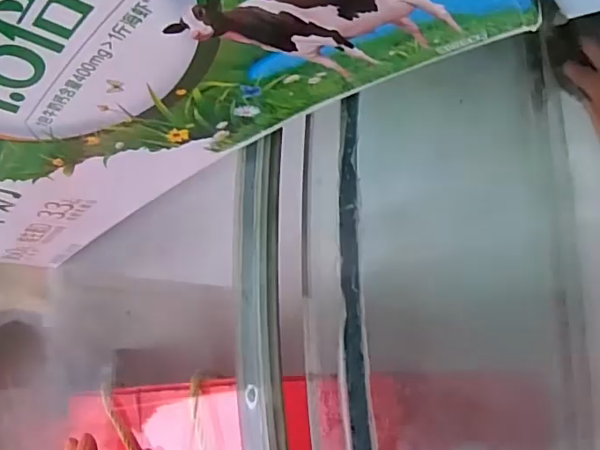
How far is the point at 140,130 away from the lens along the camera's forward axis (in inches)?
7.44

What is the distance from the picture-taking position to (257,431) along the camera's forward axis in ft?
0.594

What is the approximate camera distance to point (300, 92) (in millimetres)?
173

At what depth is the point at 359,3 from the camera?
12.9cm

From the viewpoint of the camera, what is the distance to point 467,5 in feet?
0.418

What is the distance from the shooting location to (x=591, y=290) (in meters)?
0.372

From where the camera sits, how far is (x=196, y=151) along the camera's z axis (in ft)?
0.701
